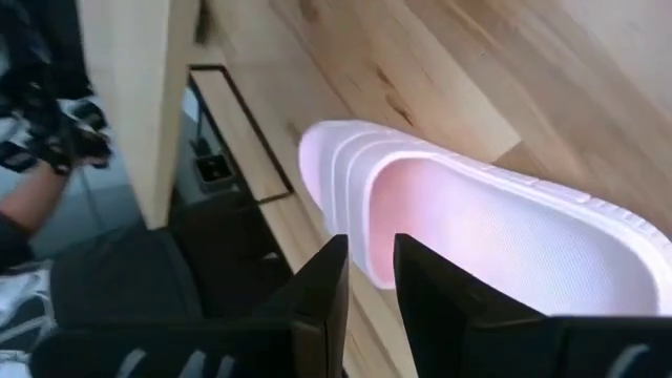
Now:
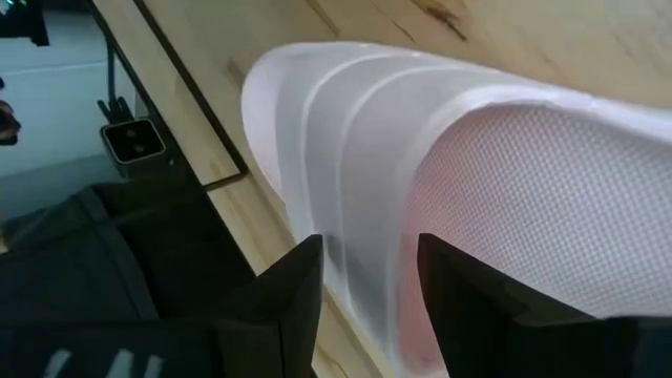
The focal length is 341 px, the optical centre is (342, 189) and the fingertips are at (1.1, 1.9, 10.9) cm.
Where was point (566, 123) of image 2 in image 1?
[438, 167]
